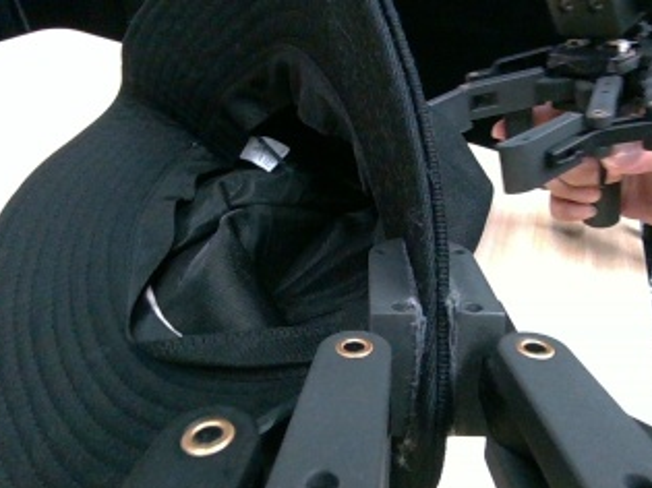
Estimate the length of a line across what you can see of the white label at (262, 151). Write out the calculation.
Real span ~ 2.6 cm
Opposite edges: (246, 144), (284, 161)
Span in the image = sqrt((284 - 246)**2 + (161 - 144)**2) = 42 px
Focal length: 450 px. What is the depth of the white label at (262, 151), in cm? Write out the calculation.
Distance from the camera = focal length * real span / span in the image = 450 * 2.6 / 42 = 27.9 cm
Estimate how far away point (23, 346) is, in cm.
20.0
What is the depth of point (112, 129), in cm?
28.6
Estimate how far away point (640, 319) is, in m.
0.273
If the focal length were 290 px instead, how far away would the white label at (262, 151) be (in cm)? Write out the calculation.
Distance from the camera = focal length * real span / span in the image = 290 * 2.6 / 42 = 18.0 cm
